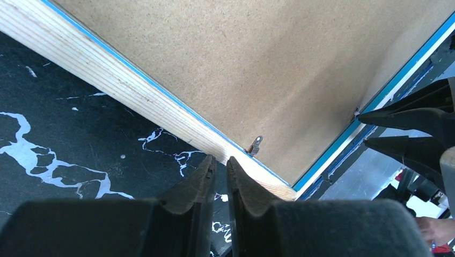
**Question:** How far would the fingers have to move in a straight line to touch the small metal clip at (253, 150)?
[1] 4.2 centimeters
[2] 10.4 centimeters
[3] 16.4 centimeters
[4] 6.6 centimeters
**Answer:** [1]

